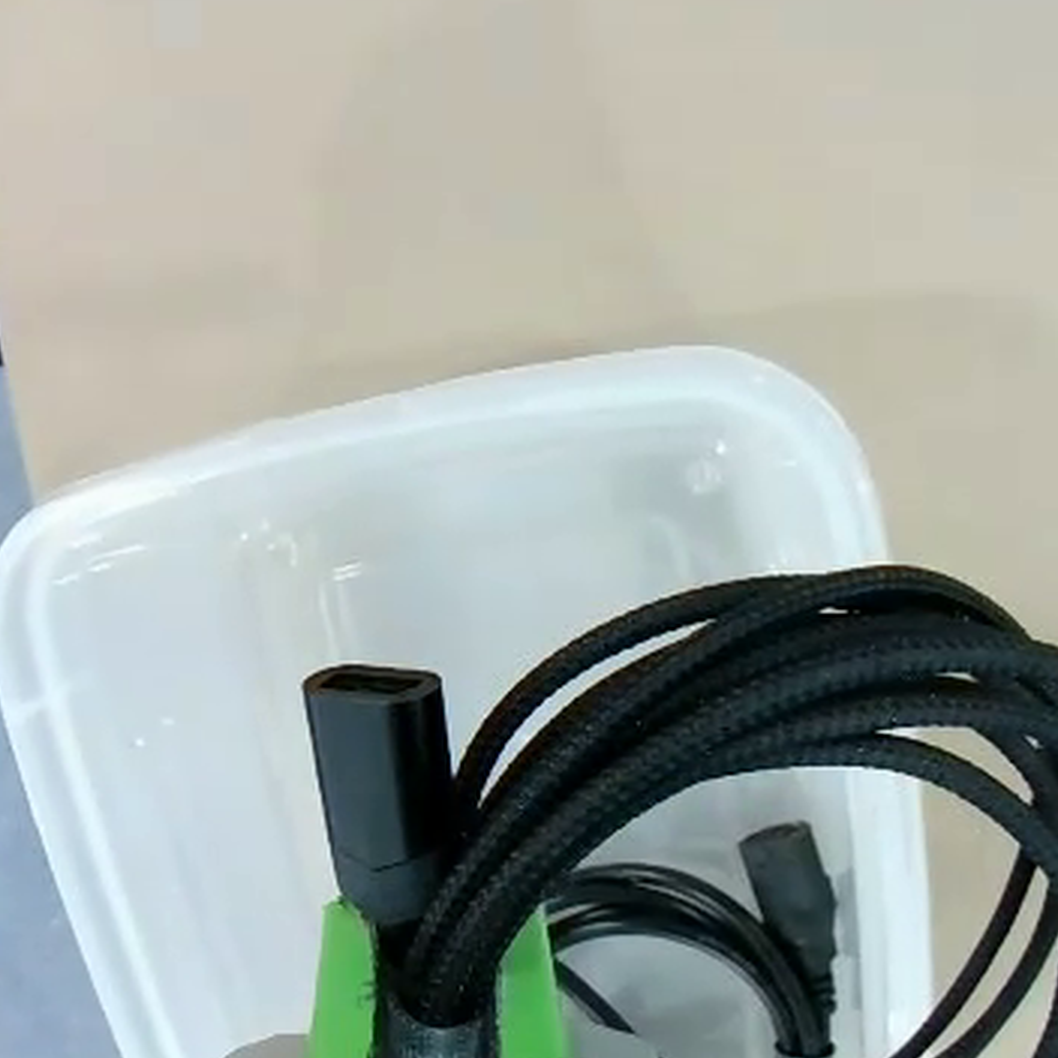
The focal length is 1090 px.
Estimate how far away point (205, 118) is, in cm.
31.1
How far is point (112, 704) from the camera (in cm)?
28.6
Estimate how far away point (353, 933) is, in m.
0.14
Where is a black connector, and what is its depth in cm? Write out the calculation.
Position in the image: (377, 719)
Edge pixels: (369, 668), (405, 921)
Span in the image = √((405 − 369)² + (921 − 668)²) = 256 px
Actual span ≈ 3.2 cm
Depth = focal length × actual span / span in the image = 1090 × 3.2 / 256 = 13.6 cm
